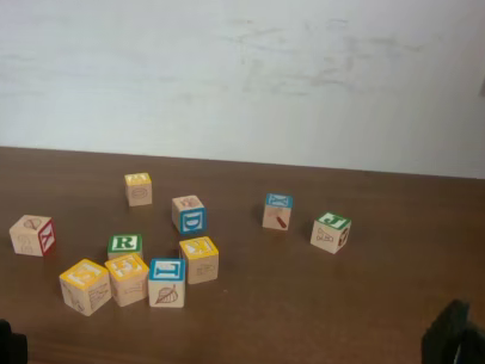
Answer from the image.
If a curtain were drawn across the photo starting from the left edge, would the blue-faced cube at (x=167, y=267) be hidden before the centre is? yes
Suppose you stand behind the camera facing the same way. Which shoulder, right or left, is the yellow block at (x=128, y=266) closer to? left
